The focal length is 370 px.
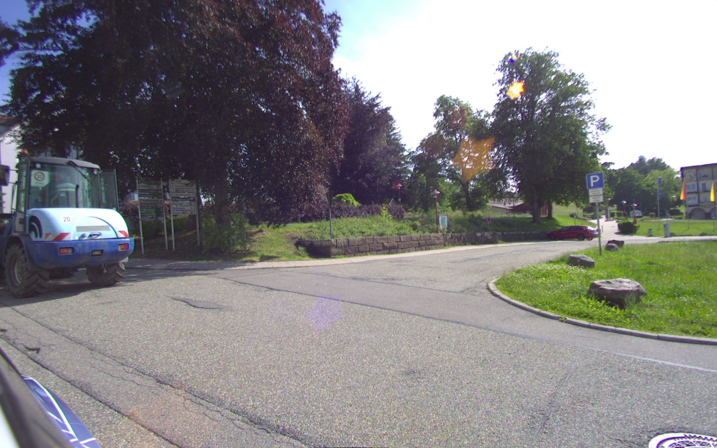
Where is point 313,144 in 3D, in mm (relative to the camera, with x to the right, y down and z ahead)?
(-1443, -2789, 13618)

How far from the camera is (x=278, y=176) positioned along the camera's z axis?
12535mm

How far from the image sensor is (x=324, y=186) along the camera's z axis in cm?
1520

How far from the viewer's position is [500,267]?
36.0ft

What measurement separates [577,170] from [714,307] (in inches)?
1503

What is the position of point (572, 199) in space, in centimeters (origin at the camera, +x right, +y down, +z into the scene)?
(2664, -276, 4522)

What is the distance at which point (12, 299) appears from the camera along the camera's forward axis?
698 cm

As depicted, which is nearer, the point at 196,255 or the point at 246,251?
the point at 196,255

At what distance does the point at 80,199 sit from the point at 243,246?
7084 millimetres

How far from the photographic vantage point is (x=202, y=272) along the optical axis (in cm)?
1102

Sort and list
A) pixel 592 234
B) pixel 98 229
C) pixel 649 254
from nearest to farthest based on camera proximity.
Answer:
pixel 98 229, pixel 649 254, pixel 592 234

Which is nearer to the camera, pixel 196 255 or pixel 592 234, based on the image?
pixel 196 255

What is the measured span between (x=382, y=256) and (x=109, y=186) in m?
11.5

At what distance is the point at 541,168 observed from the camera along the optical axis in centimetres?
4091

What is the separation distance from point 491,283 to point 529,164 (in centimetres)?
3462

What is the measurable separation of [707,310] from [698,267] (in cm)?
530

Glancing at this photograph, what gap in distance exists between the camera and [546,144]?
37783 millimetres

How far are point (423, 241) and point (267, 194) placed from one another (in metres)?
9.54

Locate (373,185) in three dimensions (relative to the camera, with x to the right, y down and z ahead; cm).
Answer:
(325, -569, 5877)

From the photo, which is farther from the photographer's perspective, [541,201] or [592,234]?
[541,201]

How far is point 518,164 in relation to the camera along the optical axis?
41.1 meters

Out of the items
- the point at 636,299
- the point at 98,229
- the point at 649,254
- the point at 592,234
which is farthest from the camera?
the point at 592,234

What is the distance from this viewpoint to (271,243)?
16010mm
